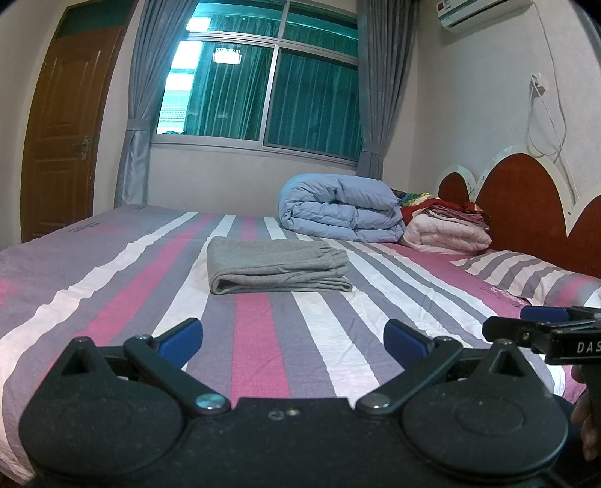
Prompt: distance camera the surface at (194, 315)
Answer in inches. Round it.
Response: 14 inches or so.

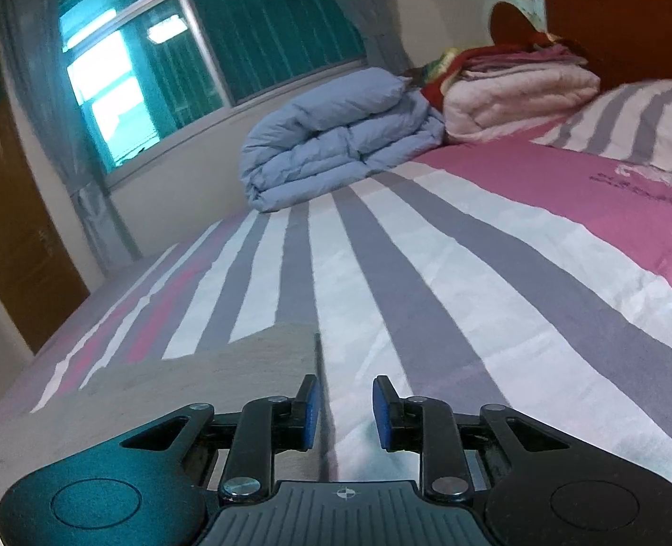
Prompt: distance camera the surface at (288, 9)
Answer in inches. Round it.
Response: 56 inches or so.

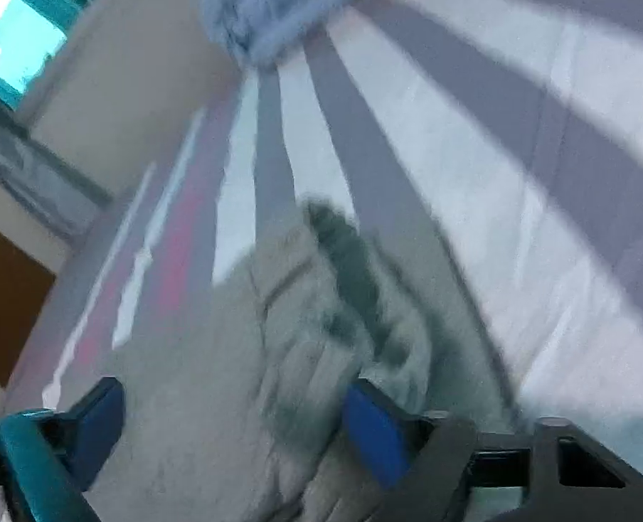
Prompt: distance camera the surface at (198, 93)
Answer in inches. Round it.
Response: 65 inches or so.

